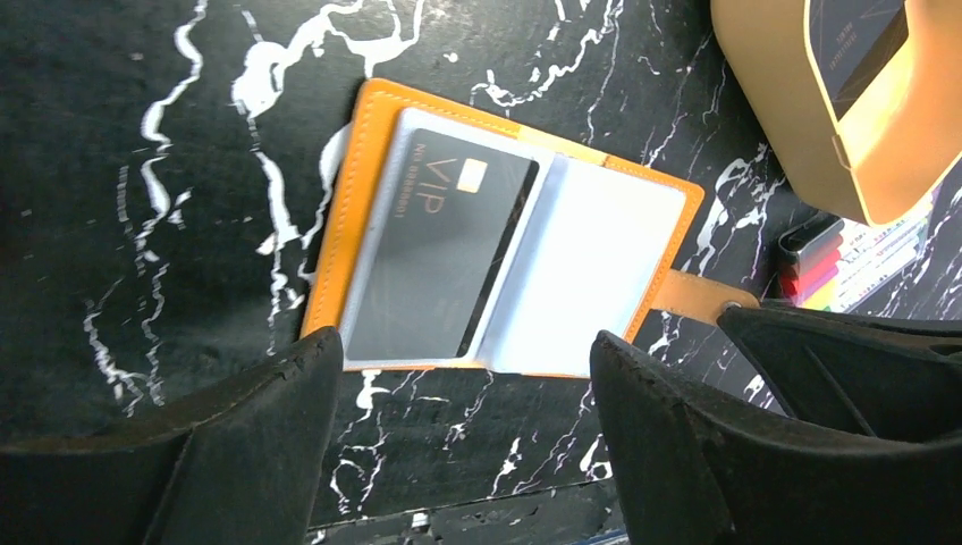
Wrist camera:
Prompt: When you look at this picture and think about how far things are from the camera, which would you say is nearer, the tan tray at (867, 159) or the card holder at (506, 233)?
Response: The card holder, it seems.

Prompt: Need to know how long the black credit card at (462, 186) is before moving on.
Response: Roughly 8.4 cm.

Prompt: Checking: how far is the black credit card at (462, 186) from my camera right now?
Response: 16.9 cm, roughly.

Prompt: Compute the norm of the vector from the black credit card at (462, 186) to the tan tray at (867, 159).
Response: 24.9 cm or so.

